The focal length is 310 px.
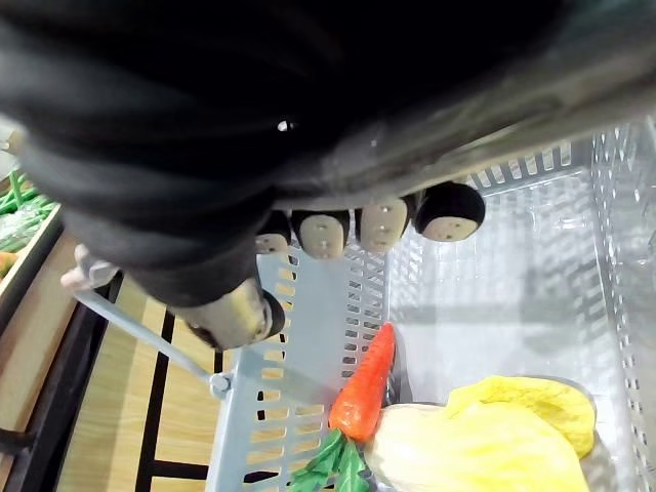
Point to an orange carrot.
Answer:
(366, 384)

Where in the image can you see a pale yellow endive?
(482, 446)

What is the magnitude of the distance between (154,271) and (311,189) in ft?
0.122

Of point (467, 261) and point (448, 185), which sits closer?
point (448, 185)

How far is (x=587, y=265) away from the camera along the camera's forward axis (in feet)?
0.867

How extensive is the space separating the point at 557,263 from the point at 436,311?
115 millimetres

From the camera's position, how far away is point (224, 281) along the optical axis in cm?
7.4

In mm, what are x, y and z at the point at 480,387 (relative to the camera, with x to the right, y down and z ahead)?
(122, 99, 236)

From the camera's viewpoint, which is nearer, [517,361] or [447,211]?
[447,211]

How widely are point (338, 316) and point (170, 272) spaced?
0.780ft

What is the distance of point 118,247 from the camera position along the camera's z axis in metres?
0.059

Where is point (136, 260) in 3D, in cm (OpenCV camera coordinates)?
(-3.6, 0.1, 6.1)

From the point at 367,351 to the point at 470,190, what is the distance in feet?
0.812

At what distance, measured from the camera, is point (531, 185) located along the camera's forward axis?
12.13 inches

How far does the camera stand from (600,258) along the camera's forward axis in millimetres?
260

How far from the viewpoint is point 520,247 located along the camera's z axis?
30.1 cm

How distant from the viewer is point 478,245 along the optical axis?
0.323m

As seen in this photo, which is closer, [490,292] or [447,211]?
[447,211]

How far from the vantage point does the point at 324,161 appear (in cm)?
6.4
